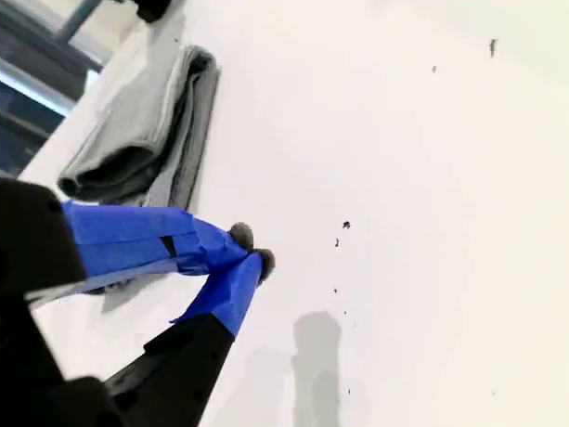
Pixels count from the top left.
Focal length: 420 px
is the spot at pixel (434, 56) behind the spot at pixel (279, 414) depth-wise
yes
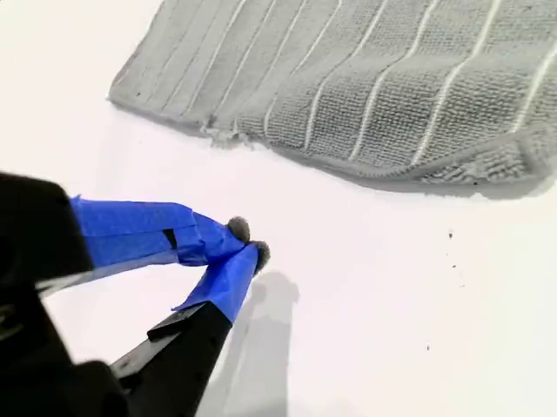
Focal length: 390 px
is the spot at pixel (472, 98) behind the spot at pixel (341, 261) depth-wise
no
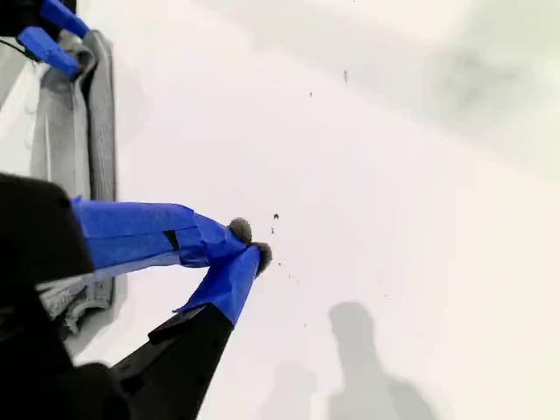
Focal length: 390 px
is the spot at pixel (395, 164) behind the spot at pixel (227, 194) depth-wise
no
